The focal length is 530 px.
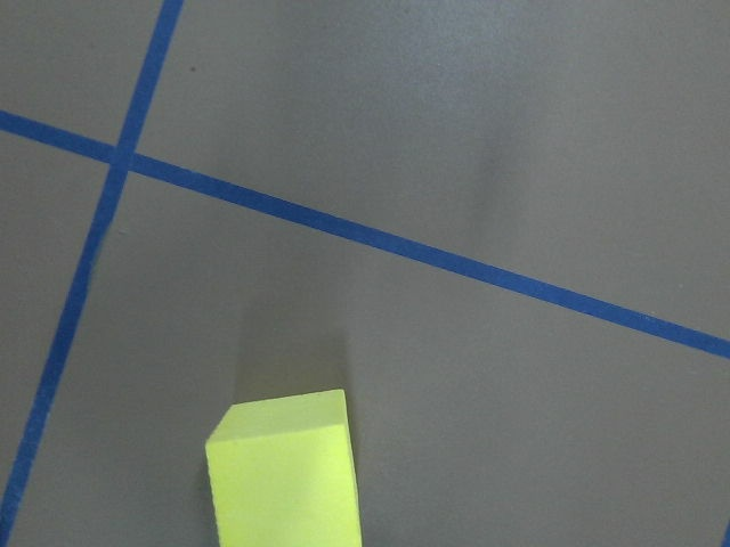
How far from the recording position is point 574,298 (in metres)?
0.301

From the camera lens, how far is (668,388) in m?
0.307

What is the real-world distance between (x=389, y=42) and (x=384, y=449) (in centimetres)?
22.6

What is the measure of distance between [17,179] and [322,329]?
0.590 feet

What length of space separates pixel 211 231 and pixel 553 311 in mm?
196

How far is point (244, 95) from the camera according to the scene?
0.283 metres

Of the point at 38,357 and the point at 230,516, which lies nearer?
the point at 230,516

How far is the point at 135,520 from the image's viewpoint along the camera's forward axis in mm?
288

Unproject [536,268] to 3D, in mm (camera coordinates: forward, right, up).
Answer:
(298, 97, 2)

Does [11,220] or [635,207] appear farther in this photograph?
[635,207]

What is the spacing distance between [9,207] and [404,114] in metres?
0.216

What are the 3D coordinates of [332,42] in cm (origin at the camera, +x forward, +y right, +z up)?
(28.5, -1.8, 12.4)

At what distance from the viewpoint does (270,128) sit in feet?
0.934

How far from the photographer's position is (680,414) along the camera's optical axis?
30.8 centimetres

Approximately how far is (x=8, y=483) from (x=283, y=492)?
0.167 metres

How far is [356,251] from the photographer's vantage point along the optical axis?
29.1cm

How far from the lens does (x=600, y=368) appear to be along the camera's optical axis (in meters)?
0.304

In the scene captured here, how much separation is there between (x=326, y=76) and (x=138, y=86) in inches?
3.94

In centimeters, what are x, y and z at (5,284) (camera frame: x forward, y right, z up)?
(27.9, -19.1, -0.7)

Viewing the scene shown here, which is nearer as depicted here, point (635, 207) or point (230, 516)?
point (230, 516)

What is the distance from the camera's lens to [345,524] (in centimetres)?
23.3
